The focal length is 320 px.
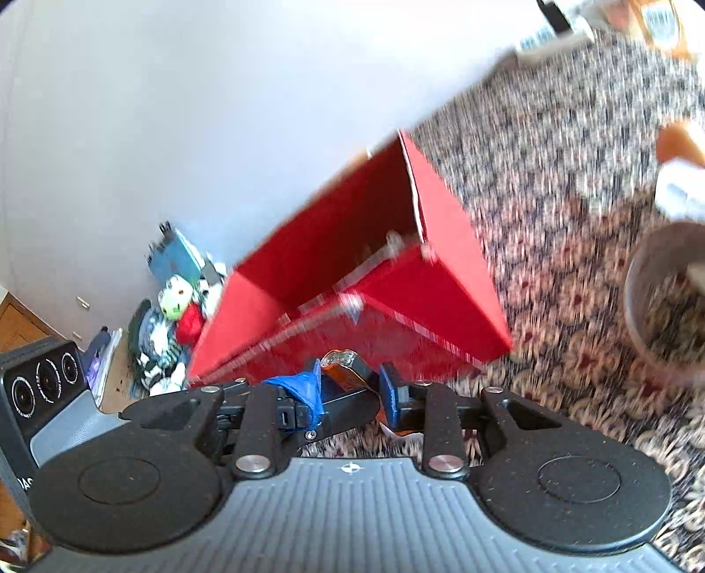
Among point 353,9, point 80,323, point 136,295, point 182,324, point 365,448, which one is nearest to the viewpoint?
point 365,448

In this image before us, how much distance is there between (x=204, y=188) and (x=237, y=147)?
164 millimetres

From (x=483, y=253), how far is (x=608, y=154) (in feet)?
0.580

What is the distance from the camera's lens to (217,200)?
0.817 meters

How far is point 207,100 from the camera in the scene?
616 mm

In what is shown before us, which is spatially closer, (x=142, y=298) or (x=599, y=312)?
(x=599, y=312)

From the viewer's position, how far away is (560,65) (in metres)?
0.365

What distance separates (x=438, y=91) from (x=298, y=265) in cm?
47.2

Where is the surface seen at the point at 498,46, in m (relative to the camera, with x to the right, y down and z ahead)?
(0.290, -0.479, 0.474)

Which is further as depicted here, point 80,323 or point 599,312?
point 80,323

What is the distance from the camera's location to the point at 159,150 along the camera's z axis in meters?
0.710

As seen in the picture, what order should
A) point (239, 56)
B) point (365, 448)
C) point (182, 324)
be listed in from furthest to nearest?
point (182, 324)
point (239, 56)
point (365, 448)

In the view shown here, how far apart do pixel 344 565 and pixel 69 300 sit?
1.977 meters

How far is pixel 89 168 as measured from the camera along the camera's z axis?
741mm

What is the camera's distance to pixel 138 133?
67.0 cm

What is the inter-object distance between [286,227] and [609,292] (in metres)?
0.334

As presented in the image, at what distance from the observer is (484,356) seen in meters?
0.225

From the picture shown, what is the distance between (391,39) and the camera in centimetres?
50.4

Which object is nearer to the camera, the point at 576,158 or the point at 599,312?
the point at 599,312

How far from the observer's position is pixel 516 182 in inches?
12.48

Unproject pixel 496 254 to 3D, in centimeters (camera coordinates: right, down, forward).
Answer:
(13.6, -3.1, 28.7)

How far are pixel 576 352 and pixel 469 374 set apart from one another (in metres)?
0.086

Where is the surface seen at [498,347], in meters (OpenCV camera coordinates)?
(0.105, 0.043, 0.218)
